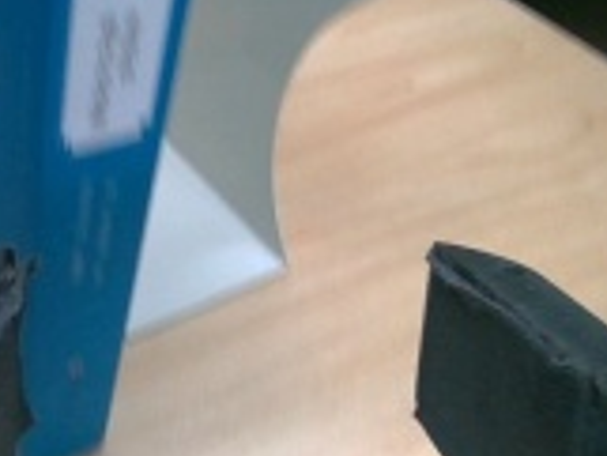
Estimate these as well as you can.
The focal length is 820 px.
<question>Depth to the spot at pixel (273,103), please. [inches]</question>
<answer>About 11.5 inches from the camera.</answer>
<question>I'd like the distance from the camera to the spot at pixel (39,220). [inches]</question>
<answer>Estimated at 6.4 inches.</answer>
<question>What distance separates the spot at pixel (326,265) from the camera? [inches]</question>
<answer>About 12.9 inches from the camera.</answer>
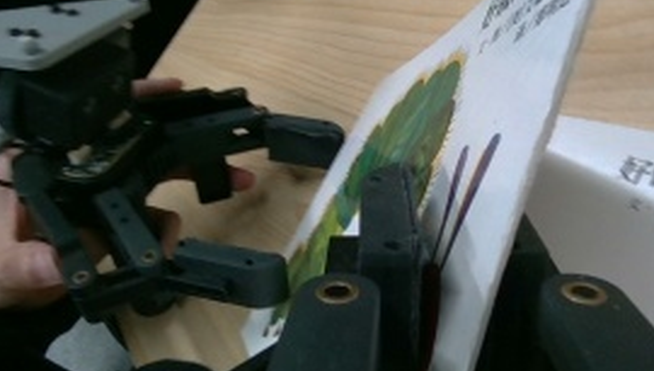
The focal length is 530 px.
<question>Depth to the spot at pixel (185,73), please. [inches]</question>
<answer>About 19.0 inches from the camera.</answer>
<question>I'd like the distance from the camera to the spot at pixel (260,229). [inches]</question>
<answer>Estimated at 11.4 inches.</answer>
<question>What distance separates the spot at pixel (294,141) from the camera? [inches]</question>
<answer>About 10.3 inches from the camera.</answer>
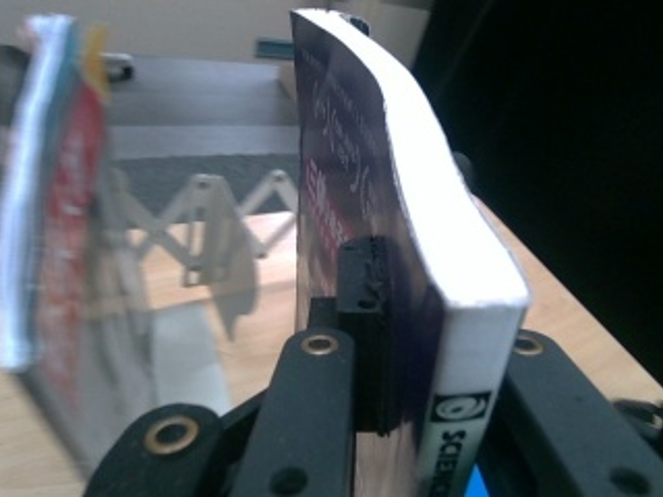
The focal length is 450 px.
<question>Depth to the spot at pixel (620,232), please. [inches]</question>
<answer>About 45.7 inches from the camera.</answer>
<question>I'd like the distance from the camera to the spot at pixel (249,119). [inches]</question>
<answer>Estimated at 76.1 inches.</answer>
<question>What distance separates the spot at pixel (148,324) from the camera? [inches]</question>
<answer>About 16.2 inches from the camera.</answer>
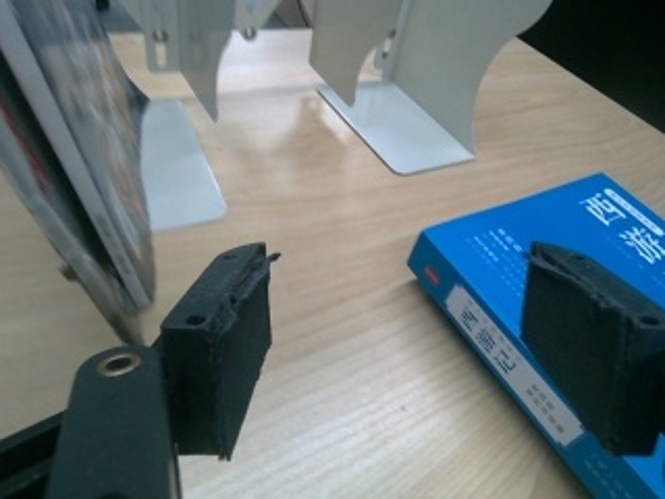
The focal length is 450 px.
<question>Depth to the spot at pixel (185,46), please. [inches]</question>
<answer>About 12.7 inches from the camera.</answer>
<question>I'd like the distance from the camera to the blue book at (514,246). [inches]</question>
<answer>Estimated at 9.7 inches.</answer>
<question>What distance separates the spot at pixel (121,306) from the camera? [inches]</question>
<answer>About 7.5 inches from the camera.</answer>
